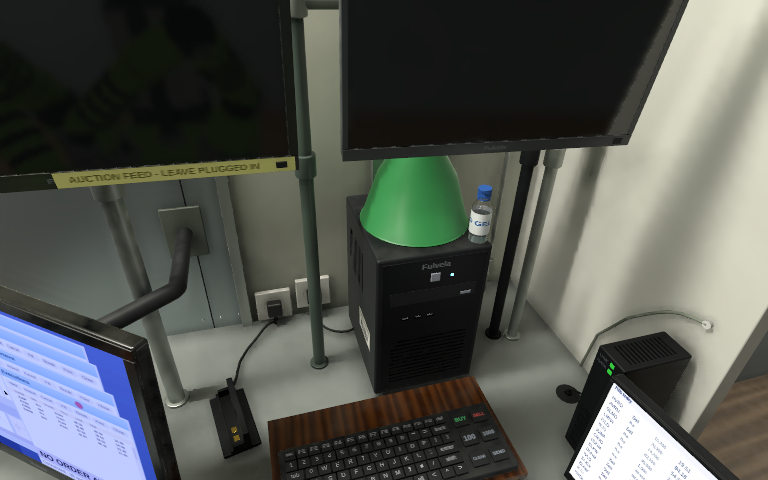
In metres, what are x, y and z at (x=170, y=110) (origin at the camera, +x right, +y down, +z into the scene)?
(-0.235, -0.143, 0.508)

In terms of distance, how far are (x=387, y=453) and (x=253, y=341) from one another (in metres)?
0.46

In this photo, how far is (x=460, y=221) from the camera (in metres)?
0.85

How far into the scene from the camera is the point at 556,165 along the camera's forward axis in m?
0.88

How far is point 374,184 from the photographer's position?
854mm

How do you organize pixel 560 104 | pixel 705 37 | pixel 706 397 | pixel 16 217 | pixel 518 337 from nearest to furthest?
pixel 560 104
pixel 705 37
pixel 706 397
pixel 16 217
pixel 518 337

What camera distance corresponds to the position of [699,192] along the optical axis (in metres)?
0.72

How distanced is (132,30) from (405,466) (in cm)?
70.1

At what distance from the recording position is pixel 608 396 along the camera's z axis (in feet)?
2.34

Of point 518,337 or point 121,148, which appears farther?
point 518,337

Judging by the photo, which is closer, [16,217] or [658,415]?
[658,415]

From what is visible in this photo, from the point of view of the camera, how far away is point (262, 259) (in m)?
1.07

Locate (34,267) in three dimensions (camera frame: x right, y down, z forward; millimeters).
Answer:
(-704, 55, 929)

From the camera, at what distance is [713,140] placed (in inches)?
27.08

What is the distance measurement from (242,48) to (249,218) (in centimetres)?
56.0

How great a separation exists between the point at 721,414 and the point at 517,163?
183.7cm

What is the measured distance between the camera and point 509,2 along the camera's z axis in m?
0.53

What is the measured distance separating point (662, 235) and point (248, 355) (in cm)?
88.1

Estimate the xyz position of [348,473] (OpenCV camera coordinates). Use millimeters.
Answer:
(-56, 371, 733)

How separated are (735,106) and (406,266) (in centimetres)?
53.6

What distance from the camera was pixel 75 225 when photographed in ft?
2.98

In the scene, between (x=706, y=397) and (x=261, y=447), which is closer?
(x=706, y=397)

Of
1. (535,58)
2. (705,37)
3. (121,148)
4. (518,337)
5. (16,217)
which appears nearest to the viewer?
(121,148)
